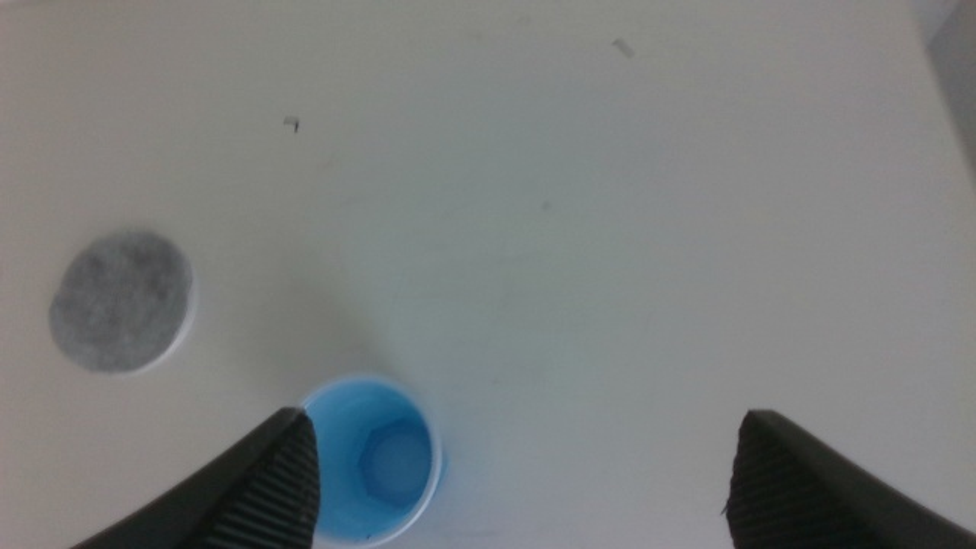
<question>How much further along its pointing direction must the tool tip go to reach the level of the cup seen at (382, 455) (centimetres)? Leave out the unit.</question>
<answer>20.5</answer>
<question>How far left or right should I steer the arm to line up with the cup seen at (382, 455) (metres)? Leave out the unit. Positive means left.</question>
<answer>0.061</answer>
